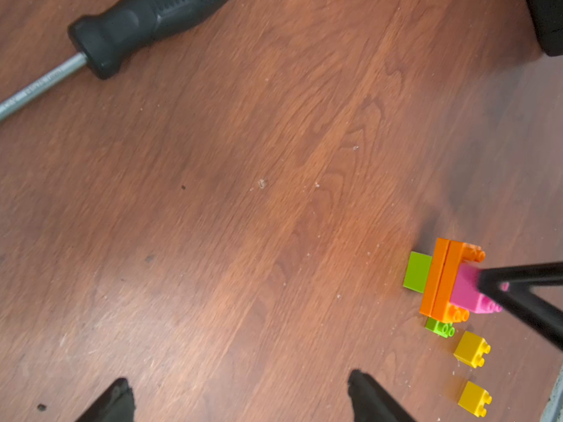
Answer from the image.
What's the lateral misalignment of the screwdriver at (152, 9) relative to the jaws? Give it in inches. Left by 1.5 in
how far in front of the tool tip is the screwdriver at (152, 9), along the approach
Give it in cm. About 8.1 cm
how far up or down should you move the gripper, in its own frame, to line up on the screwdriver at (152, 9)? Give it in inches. Up by 4.2 in
